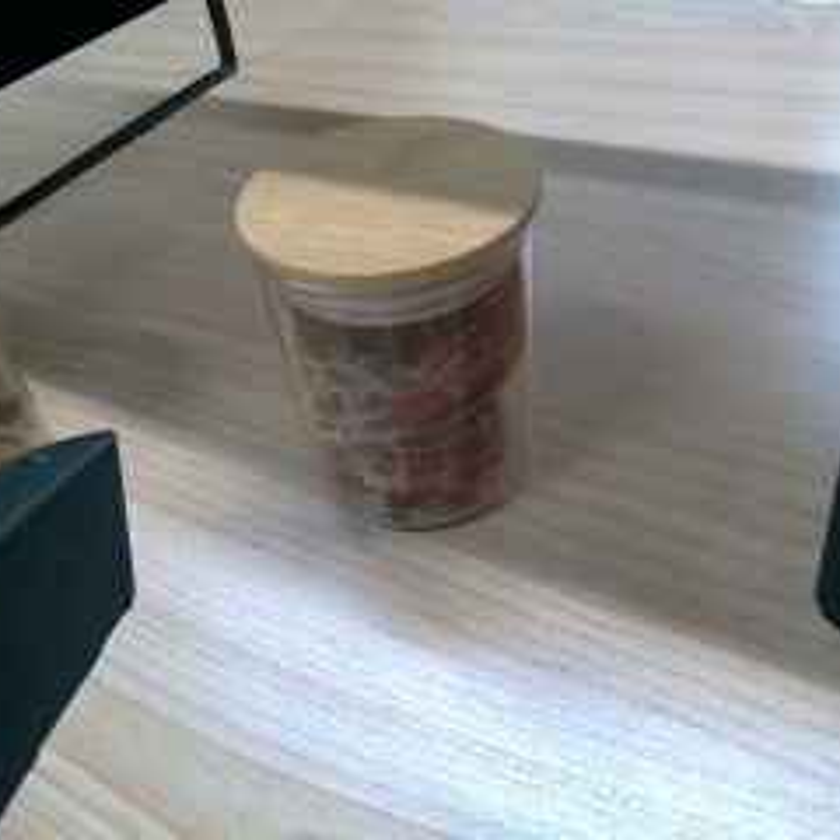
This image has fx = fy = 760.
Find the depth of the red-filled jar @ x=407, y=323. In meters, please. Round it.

Maybe 0.15 m.

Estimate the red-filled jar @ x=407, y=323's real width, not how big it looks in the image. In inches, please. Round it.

Something like 2 in.

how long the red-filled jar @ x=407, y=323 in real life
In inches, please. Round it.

Somewhere around 4 in.

